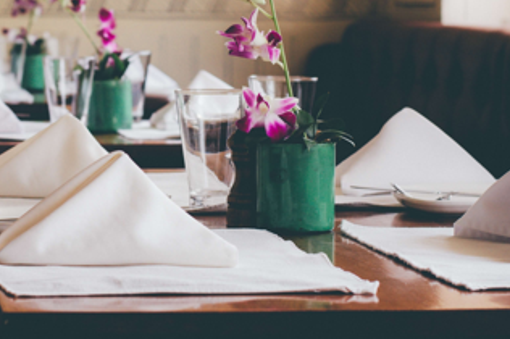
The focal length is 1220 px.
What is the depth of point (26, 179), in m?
1.674
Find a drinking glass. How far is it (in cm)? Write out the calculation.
Location: (209, 142)
Edge pixels: (207, 205), (209, 89)
Size in pixels = √((209 − 207)² + (205 − 89)²) = 116 px
Actual size ≈ 15.1 cm
Depth = focal length × actual size ÷ size in pixels = 1220 × 15.1 ÷ 116 = 158.8 cm
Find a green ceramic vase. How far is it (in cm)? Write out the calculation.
Location: (296, 188)
Edge pixels: (289, 144), (300, 231)
Size in pixels = √((300 − 289)² + (231 − 144)²) = 88 px
Actual size ≈ 10.6 cm
Depth = focal length × actual size ÷ size in pixels = 1220 × 10.6 ÷ 88 = 147.0 cm
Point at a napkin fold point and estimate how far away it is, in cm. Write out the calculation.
Location: (110, 226)
Edge pixels: (7, 230), (236, 249)
Size in pixels = √((236 − 7)² + (249 − 230)²) = 230 px
Actual size ≈ 24.4 cm
Depth = focal length × actual size ÷ size in pixels = 1220 × 24.4 ÷ 230 = 129.4 cm
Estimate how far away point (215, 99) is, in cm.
157.3
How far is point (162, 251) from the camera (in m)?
1.284
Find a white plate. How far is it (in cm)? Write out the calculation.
Location: (436, 204)
Edge pixels: (394, 196), (473, 204)
Size in pixels = √((473 − 394)² + (204 − 196)²) = 79 px
Actual size ≈ 10.4 cm
Depth = focal length × actual size ÷ size in pixels = 1220 × 10.4 ÷ 79 = 160.6 cm
